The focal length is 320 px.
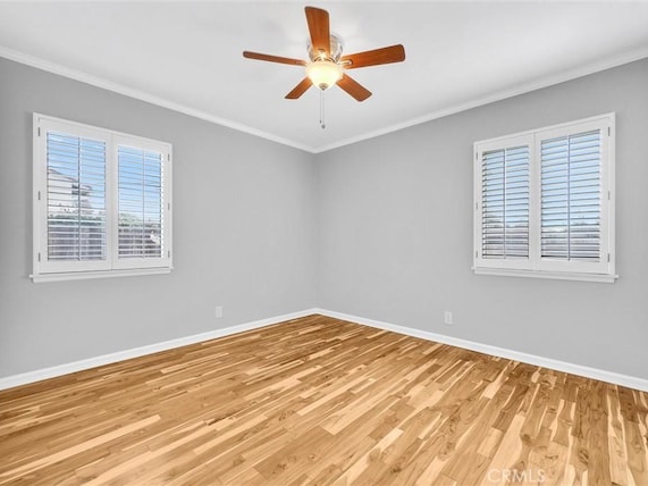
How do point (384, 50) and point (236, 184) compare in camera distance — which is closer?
point (384, 50)

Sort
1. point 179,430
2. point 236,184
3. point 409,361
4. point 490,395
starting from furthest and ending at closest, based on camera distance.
point 236,184 > point 409,361 > point 490,395 > point 179,430

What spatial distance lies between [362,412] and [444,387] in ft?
2.70

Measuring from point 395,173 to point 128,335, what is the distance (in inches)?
145

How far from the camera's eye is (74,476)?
5.39 ft

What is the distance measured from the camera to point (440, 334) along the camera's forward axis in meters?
3.81

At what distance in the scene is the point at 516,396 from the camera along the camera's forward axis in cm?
249

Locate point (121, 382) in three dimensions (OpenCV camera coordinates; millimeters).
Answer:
(-1736, 1194, 2720)

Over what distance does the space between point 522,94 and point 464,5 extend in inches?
60.9

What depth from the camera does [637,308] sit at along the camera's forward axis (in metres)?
2.63

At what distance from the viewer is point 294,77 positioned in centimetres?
300

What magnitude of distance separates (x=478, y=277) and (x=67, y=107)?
441 cm

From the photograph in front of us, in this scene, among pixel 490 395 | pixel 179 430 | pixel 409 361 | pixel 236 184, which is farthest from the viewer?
pixel 236 184

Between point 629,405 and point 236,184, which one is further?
point 236,184

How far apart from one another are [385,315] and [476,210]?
182 cm

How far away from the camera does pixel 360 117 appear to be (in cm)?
397

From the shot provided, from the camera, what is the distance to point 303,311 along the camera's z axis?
200 inches

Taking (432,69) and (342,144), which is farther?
(342,144)

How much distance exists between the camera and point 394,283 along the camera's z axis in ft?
14.1

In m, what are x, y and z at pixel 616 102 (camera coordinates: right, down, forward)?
(2.51, -1.20, 2.71)

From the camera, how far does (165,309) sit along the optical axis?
3527 mm

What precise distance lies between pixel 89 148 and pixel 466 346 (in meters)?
4.39

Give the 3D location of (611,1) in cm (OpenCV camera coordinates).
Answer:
(187, -157, 207)
